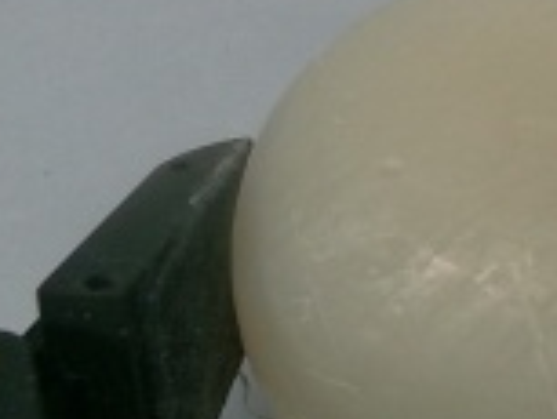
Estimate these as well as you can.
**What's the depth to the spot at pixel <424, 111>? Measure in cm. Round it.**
About 8 cm from the camera.

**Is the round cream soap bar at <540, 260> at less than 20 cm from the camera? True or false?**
true

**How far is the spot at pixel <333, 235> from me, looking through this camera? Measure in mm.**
Maybe 77 mm.

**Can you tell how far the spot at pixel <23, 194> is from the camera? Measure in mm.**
About 142 mm from the camera.

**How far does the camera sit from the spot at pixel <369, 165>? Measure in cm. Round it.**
The camera is 8 cm from the spot at pixel <369, 165>.

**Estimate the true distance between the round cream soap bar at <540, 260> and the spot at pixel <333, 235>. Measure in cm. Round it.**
It comes to 2 cm.

